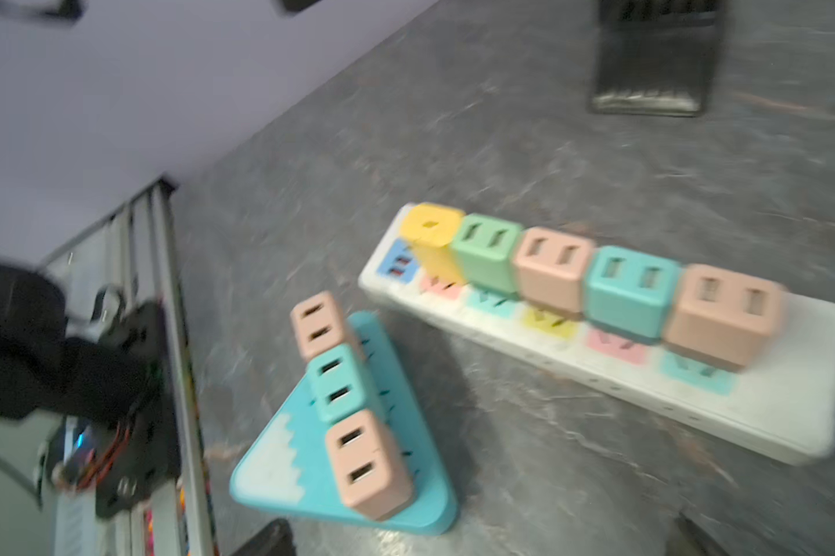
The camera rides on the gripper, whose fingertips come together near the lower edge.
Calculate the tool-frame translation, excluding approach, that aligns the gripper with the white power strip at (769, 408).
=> 5.7 inches right / 1.3 inches down
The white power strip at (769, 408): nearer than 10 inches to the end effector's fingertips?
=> yes
